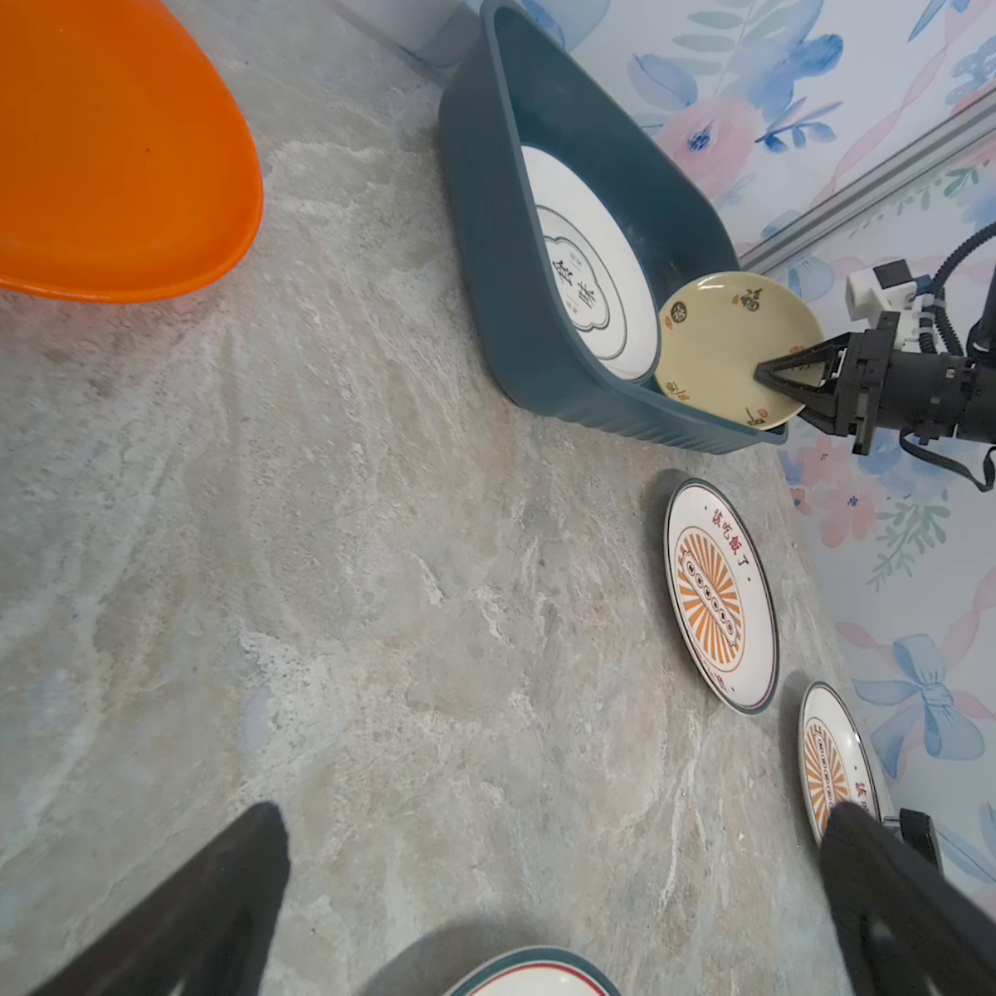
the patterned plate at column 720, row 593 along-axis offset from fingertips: 325 millimeters
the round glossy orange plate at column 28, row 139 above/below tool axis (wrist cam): 109 millimeters up
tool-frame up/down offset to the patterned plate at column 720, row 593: 178 millimeters down
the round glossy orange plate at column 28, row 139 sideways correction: 177 millimeters to the left
